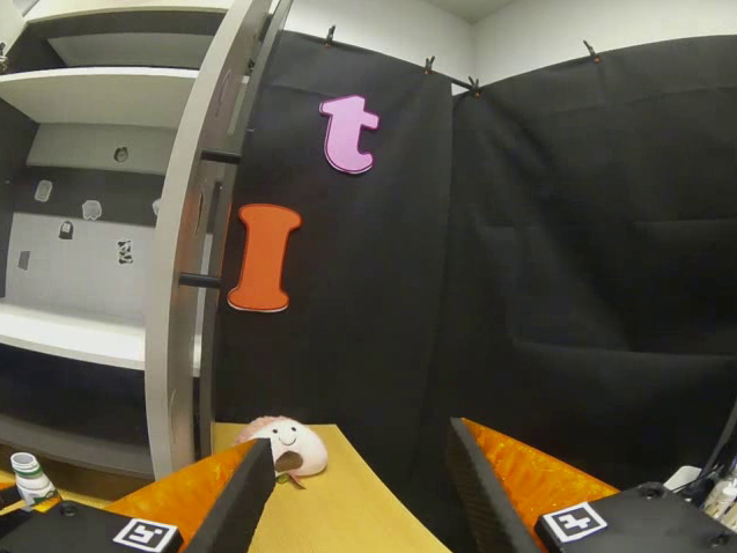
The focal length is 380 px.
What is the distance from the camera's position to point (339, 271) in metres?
1.080

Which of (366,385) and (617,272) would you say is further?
(366,385)

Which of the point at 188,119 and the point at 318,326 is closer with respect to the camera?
the point at 188,119

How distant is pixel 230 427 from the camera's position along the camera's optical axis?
0.921m

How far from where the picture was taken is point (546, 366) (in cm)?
86.1

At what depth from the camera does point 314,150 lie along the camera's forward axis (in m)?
1.048

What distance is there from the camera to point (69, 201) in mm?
642

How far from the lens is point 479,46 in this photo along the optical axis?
74.86 inches

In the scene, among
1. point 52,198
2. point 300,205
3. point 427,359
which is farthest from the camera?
point 427,359

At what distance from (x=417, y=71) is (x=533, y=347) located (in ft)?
3.871

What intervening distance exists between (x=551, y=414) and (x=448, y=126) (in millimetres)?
1111

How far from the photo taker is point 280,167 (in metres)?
1.009

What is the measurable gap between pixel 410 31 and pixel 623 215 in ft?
5.989

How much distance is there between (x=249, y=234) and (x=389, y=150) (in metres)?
0.552

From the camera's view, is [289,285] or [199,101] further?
[289,285]

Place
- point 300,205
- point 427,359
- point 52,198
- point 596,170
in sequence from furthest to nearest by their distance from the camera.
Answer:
point 427,359 → point 300,205 → point 596,170 → point 52,198

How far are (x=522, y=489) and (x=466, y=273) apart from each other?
108.4cm

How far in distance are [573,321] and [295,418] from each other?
0.849 metres

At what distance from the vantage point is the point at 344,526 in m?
0.568

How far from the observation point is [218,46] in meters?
0.203

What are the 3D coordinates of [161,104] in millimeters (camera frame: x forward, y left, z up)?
(561, 395, 380)

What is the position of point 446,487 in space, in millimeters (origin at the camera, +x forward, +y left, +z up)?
(1003, -263, -775)

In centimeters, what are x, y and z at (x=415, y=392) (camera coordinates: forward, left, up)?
(116.5, -16.1, -43.6)
